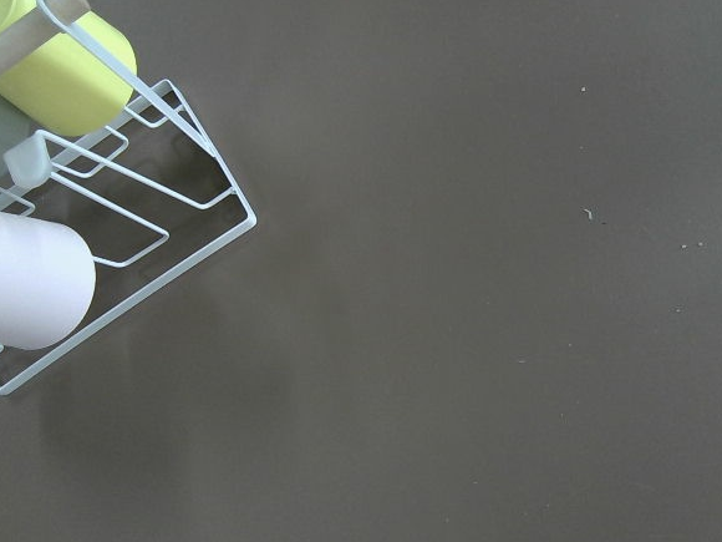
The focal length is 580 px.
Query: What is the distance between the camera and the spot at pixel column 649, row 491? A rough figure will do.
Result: 34 cm
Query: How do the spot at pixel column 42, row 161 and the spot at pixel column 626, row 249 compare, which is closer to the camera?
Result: the spot at pixel column 42, row 161
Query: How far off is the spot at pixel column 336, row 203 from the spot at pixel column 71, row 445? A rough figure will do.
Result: 25 cm
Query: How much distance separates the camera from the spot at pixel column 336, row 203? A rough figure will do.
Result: 41 cm
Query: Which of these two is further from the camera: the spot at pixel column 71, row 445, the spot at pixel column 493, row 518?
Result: the spot at pixel column 71, row 445
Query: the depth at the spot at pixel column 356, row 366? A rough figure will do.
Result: 39 cm
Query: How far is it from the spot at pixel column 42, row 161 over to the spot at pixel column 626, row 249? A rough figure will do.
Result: 33 cm
